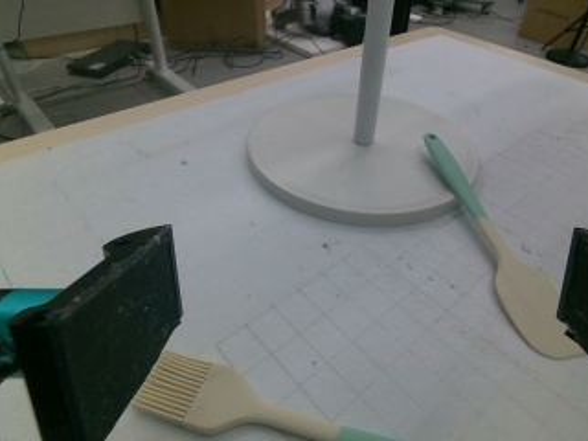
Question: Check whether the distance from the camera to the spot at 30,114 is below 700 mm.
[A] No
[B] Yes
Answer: A

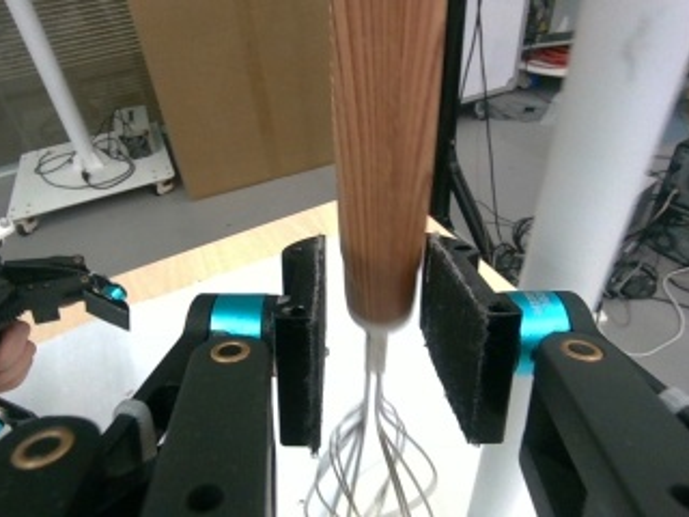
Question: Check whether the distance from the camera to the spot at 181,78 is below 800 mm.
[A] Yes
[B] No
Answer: B

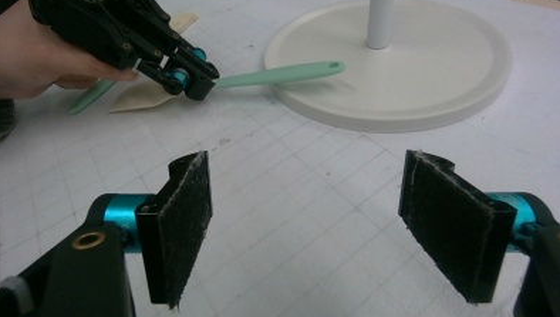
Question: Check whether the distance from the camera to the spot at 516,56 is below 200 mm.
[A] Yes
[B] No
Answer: B

